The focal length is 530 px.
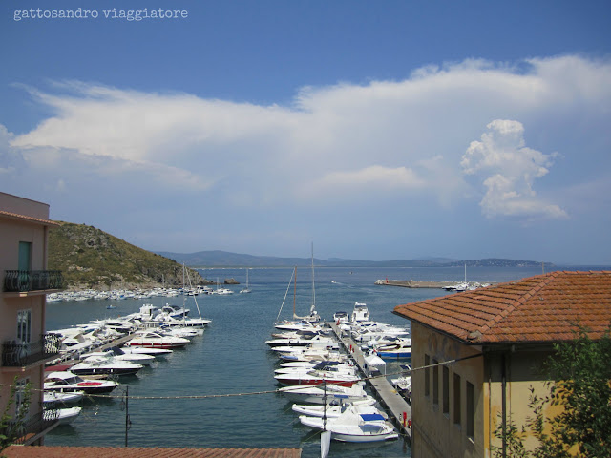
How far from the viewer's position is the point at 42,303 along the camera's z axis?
22.5 metres

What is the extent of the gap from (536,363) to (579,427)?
2806 mm

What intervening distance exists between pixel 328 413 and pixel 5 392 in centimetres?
1674

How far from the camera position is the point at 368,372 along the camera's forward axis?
136ft

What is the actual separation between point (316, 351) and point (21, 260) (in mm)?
30467

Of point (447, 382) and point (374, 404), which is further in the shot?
point (374, 404)

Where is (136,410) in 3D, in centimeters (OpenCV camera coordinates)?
(-1090, 1176, 3412)

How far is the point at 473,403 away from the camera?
1088 centimetres

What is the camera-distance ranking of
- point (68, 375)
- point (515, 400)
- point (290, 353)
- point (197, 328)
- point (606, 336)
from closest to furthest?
point (606, 336) < point (515, 400) < point (68, 375) < point (290, 353) < point (197, 328)

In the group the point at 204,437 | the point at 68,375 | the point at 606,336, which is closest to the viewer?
the point at 606,336

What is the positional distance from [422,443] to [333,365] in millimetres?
26104

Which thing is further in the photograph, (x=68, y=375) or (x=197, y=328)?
(x=197, y=328)

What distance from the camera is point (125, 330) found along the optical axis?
222 feet

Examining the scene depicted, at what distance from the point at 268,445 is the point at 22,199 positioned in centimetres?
1713

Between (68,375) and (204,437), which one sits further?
(68,375)

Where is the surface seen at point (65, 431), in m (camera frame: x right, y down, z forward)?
(-13.70, 11.58, 30.11)

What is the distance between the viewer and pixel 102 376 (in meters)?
41.1

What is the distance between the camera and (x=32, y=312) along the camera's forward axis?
2177 centimetres

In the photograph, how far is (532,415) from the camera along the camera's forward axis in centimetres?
1006

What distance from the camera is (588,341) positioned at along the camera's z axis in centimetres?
775

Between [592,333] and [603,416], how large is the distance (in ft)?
10.9

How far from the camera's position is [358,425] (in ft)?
91.2

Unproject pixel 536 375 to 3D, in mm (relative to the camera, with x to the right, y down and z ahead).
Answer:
(4332, 2753, 9914)
